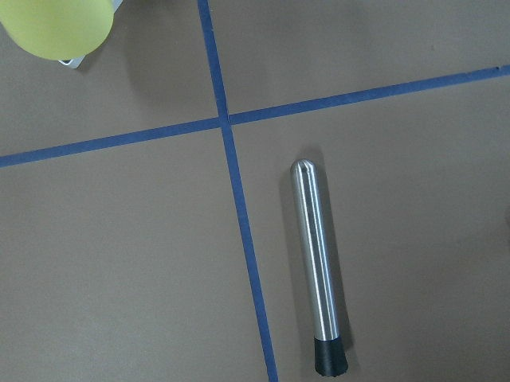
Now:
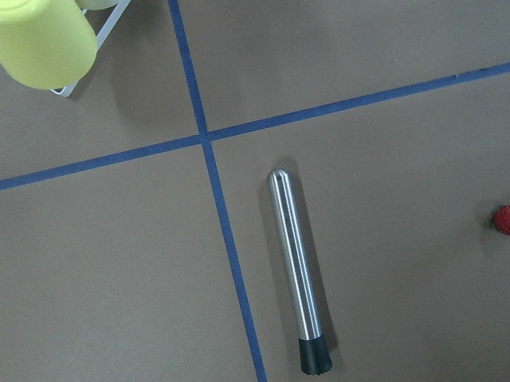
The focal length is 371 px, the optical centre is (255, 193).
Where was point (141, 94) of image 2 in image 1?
[157, 69]
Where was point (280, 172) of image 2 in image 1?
[305, 163]
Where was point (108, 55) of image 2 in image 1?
[122, 24]
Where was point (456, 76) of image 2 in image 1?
[499, 68]
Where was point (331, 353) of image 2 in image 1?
[346, 354]
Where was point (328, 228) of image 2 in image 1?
[352, 225]
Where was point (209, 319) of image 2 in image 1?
[221, 314]
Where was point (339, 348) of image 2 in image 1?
[355, 348]
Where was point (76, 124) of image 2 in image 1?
[84, 99]
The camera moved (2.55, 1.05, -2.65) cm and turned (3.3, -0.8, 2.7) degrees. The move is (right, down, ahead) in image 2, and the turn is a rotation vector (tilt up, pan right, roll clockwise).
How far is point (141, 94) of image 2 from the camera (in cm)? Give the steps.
Same point in image 1: (157, 69)
Lens distortion: small
With the camera's turn undone = (157, 69) rotated by (-3.3, 0.8, -2.7) degrees = (159, 97)
Shift in x = 159 − 141 = 18 px
Pixels from centre = 159 − 255 = -96 px
Depth = (focal length × move right − pixels from centre × move ahead) ÷ shift = (371 × 2.55 − (-96) × (-2.65)) ÷ 18 = (946.05 − 254.4) ÷ 18 = 691.65 ÷ 18 = 38.4 cm
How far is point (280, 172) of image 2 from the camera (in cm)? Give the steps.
Same point in image 1: (305, 163)
Lens distortion: small
With the camera's turn undone = (305, 163) rotated by (-3.3, 0.8, -2.7) degrees = (309, 182)
Shift in x = 309 − 280 = 29 px
Pixels from centre = 309 − 255 = 54 px
Depth = (focal length × move right − pixels from centre × move ahead) ÷ shift = (371 × 2.55 − 54 × (-2.65)) ÷ 29 = (946.05 − (-143.1)) ÷ 29 = 1089.15 ÷ 29 = 37.6 cm
